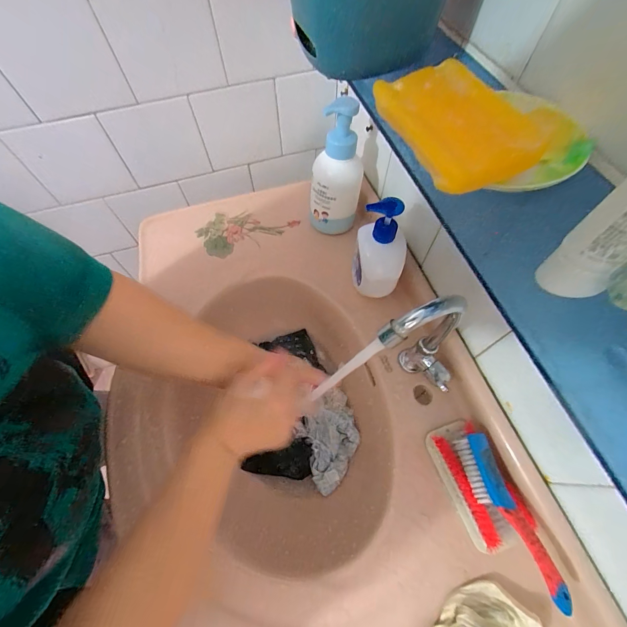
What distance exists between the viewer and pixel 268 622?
1.049 feet

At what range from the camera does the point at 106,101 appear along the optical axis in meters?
0.480

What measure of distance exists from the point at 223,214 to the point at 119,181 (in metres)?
0.218

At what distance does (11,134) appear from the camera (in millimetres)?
473

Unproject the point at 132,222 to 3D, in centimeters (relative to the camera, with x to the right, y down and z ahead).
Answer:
(-39.5, -19.9, 66.9)

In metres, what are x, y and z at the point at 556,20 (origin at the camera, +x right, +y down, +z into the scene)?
(0.172, -0.208, 0.222)

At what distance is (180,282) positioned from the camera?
1.702ft

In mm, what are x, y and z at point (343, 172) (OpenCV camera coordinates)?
(44, -210, 463)

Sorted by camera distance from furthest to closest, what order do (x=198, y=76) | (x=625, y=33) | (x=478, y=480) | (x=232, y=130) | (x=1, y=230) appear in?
(x=232, y=130) → (x=198, y=76) → (x=478, y=480) → (x=1, y=230) → (x=625, y=33)

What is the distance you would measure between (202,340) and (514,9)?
0.405 meters

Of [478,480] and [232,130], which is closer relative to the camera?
[478,480]

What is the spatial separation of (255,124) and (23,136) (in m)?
0.373

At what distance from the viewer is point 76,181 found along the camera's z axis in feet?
1.849

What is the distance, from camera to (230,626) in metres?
0.314

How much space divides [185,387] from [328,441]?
0.228m

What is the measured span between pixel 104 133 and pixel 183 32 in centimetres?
20.9

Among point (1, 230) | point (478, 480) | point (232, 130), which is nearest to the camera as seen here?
point (1, 230)

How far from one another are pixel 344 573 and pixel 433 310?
303mm

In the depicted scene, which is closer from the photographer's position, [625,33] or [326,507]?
[625,33]

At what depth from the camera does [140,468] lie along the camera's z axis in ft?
1.237

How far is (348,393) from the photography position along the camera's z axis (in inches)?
20.35

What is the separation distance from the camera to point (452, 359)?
0.429 meters

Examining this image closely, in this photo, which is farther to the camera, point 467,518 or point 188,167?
point 188,167
